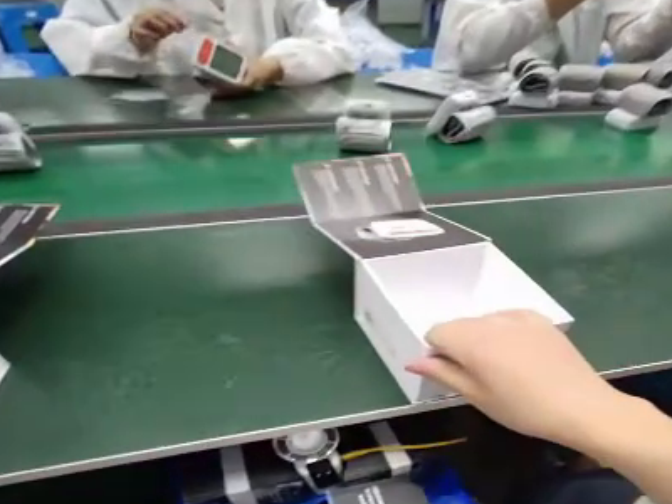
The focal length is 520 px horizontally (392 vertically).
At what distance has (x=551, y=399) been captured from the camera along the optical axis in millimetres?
268

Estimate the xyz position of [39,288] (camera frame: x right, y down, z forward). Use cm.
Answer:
(-27.5, 4.9, 52.5)

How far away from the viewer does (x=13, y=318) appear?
48.2 centimetres

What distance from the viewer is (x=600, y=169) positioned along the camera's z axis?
1.254 metres

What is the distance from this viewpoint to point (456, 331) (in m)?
0.322

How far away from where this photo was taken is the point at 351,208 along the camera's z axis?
544mm

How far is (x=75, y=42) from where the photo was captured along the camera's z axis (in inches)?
44.05

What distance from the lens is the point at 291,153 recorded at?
54.96 inches

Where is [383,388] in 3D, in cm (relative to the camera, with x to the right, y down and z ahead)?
(3.6, 13.7, 38.4)

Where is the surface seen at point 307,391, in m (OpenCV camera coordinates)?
(-0.023, 0.138, 0.382)

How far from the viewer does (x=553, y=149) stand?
4.459 ft

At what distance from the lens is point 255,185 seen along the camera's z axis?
1.150m
